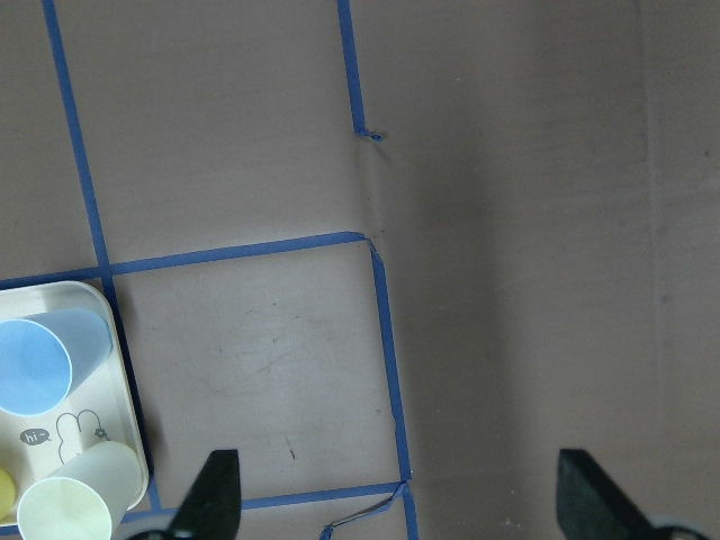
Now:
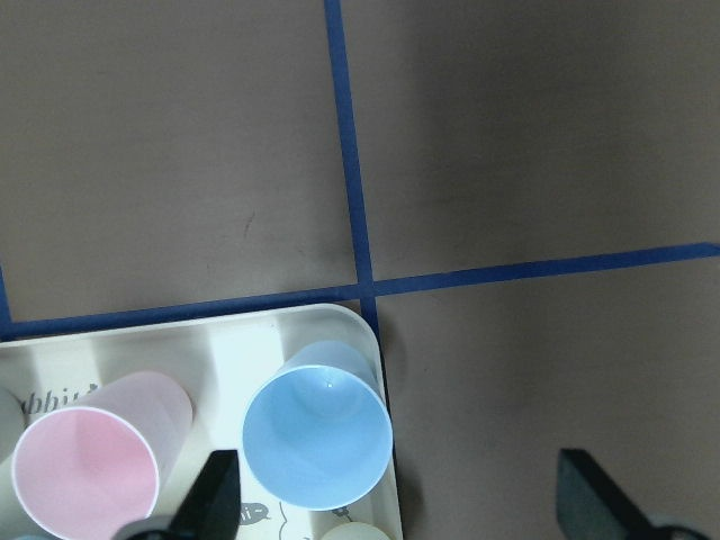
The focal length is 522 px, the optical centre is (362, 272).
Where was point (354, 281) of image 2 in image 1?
[96, 264]
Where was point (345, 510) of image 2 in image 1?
[104, 432]
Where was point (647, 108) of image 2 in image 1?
[294, 135]
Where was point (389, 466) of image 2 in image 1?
[131, 400]
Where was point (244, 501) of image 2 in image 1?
[30, 427]
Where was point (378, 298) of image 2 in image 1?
[114, 277]
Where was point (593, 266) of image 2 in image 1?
[267, 250]
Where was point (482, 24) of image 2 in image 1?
[169, 76]
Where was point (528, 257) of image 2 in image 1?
[219, 244]
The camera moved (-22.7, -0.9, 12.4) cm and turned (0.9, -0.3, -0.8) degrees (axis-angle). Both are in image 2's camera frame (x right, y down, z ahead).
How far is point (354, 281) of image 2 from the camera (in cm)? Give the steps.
Match in image 1: (96, 264)
Lens distortion: small
With the camera's turn undone = (96, 264) rotated by (-0.9, 0.3, 0.8) degrees = (100, 269)
Shift in x = 100 - 354 = -254 px
Pixels from centre = 100 - 362 = -262 px
Depth = (focal length * move right - pixels from centre * move ahead) / shift = (522 * (-22.7) - (-262) * 12.4) / (-254) = (-11849.4 - (-3248.8)) / (-254) = -8600.6 / (-254) = 33.9 cm
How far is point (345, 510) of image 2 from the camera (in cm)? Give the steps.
Match in image 1: (104, 432)
Lens distortion: small
With the camera's turn undone = (104, 432) rotated by (-0.9, 0.3, 0.8) degrees = (104, 437)
Shift in x = 104 - 345 = -241 px
Pixels from centre = 104 - 362 = -258 px
Depth = (focal length * move right - pixels from centre * move ahead) / shift = (522 * (-22.7) - (-258) * 12.4) / (-241) = (-11849.4 - (-3199.2)) / (-241) = -8650.2 / (-241) = 35.9 cm
